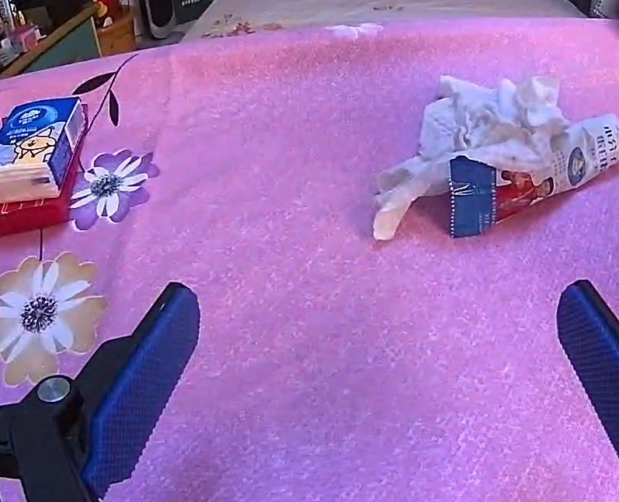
| the surface at <520, 9> camera depth | 184.2 centimetres |
| the flattened printed carton @ <532, 171> depth (from camera) | 19.4 centimetres |
| the red box @ <12, 213> distance from viewpoint | 22.9 centimetres |
| depth at the surface at <130, 48> | 205.7 centimetres |
| the surface at <529, 56> z-depth | 31.1 centimetres |
| closer: the surface at <324, 379> or the surface at <206, 129> | The surface at <324, 379> |
| more distant: the surface at <210, 328> or the surface at <330, 431> | The surface at <210, 328> |
